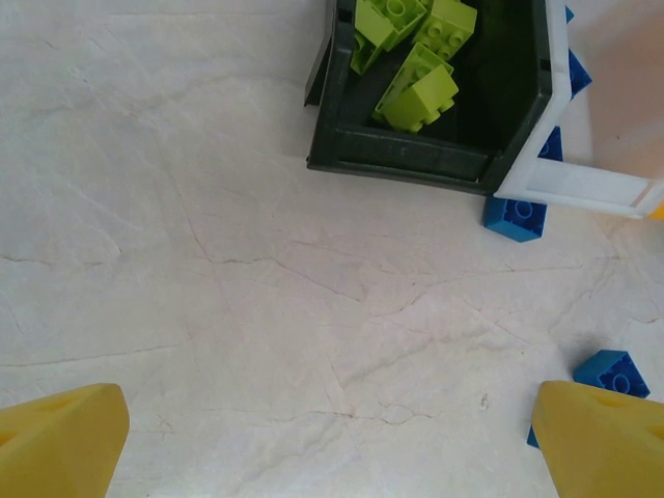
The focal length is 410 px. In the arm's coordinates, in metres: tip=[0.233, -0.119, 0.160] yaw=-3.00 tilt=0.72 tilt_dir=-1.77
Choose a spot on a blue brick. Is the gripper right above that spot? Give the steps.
Blue brick: at (517, 217)
Going straight down, the gripper lands at: (254, 367)
Gap right in the picture ≈ 0.165 m
Gap up in the picture ≈ 0.092 m
Picture right, in the arm's axes = (cos(yaw), sin(yaw)) = (cos(-3.00), sin(-3.00)) = (-0.990, -0.141)
Picture up, in the arm's axes = (-sin(yaw), cos(yaw)) = (0.141, -0.990)
Move = gap right × picture right + gap up × picture up = 0.165 × (-0.990, -0.141) + 0.092 × (0.141, -0.990) = (-0.150, -0.114) m
New position = tip + move = (0.233, -0.119) + (-0.150, -0.114) = (0.083, -0.233) m
Length of the move = √((-0.150)² + (-0.114)²) = 0.188 m
Lined up (within 0.02 m)? 0.188 ≥ 0.02, so no
